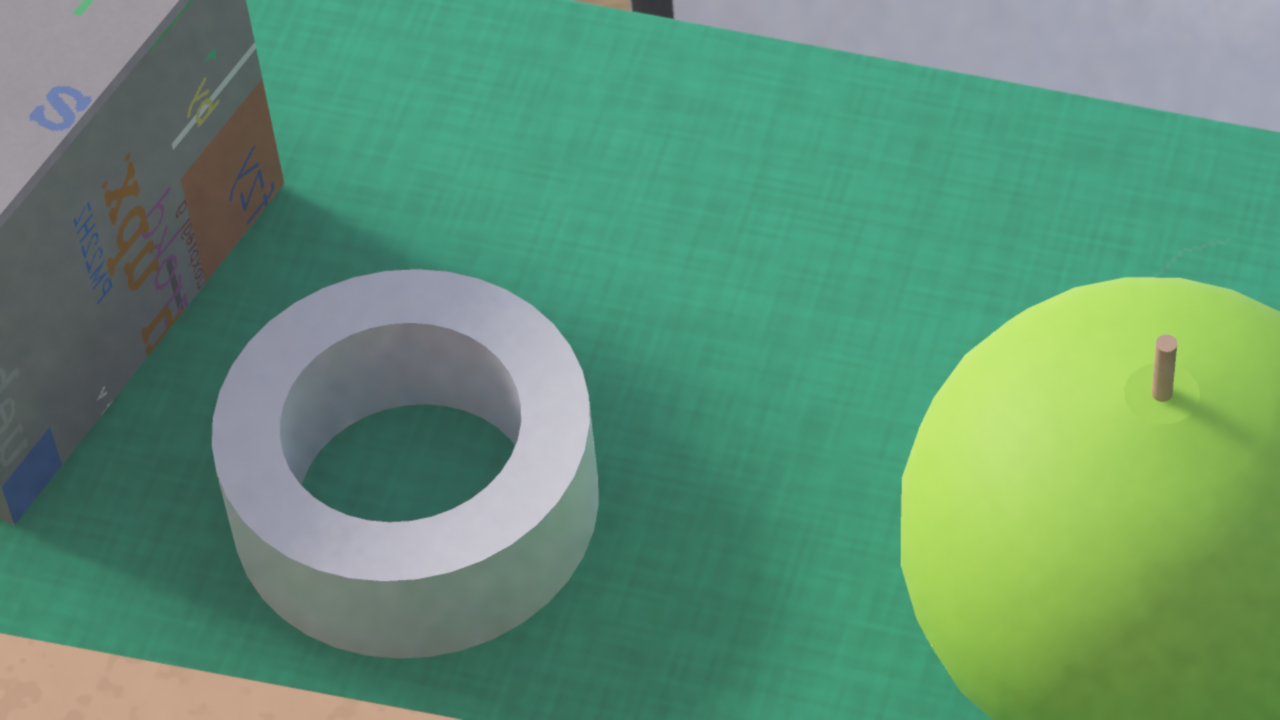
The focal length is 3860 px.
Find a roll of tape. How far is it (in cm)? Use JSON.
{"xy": [375, 369], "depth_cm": 52.5}
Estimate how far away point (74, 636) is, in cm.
51.4
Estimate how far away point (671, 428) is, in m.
0.529
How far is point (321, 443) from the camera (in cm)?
52.9
